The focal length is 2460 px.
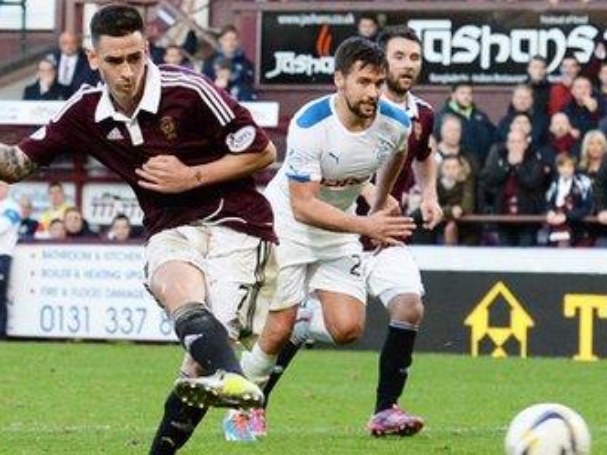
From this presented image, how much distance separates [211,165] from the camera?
11438 mm

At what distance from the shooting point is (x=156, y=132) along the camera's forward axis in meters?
11.5

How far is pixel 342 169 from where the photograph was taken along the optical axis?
14.2 m

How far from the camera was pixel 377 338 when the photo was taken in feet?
82.6

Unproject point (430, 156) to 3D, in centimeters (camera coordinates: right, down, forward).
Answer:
(79, -45, 1538)

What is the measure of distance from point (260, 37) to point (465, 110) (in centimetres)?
394

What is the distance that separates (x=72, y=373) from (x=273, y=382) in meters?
6.28

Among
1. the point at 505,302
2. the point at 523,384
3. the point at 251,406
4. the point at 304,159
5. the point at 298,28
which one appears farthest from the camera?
the point at 298,28

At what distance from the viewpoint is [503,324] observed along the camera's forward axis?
960 inches

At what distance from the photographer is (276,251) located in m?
13.5

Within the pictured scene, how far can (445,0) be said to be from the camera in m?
28.4

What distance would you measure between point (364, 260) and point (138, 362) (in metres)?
7.75

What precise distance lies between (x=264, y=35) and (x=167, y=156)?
698 inches

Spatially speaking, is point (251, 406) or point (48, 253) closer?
point (251, 406)

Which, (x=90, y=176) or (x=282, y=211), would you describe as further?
(x=90, y=176)

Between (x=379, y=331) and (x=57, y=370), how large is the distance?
4743mm

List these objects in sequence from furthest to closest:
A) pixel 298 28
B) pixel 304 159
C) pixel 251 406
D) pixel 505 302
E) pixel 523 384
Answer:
pixel 298 28 → pixel 505 302 → pixel 523 384 → pixel 304 159 → pixel 251 406

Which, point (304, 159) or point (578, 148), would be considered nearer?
point (304, 159)

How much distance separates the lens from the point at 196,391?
1042 centimetres

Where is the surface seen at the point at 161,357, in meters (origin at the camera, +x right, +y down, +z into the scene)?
(-1.37, 1.26, 23.80)

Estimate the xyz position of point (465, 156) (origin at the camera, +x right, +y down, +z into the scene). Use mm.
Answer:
(1683, -742, 25615)

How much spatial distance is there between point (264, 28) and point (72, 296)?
14.1ft

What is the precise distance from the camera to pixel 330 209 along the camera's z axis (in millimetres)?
13141
